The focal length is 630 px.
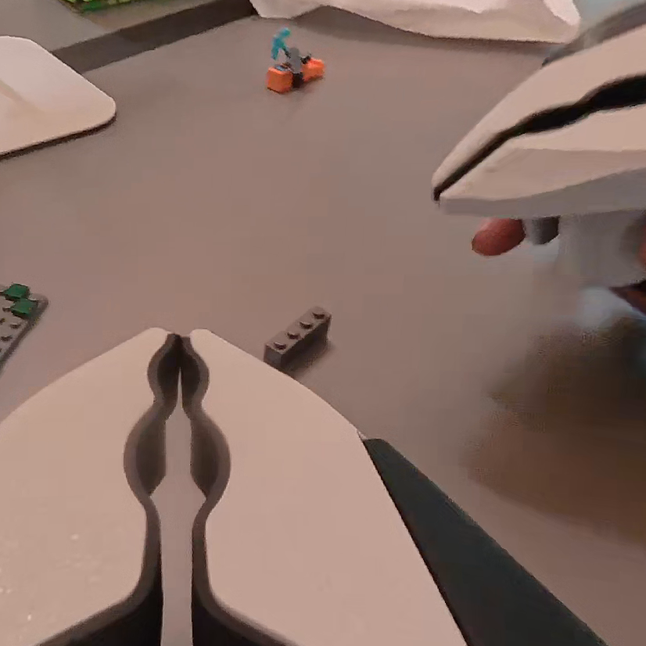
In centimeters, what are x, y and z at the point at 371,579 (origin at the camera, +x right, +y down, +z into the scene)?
(0.5, 3.0, 7.4)

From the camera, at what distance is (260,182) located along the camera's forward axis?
0.35m

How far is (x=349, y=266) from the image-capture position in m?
0.30

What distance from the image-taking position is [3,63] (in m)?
0.41

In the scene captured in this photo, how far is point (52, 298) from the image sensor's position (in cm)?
25.6

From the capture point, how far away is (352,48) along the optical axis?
50.6cm

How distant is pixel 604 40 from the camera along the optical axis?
227 mm

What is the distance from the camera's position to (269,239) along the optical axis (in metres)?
0.31

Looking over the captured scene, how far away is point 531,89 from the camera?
21.2 centimetres

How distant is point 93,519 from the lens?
0.07 m
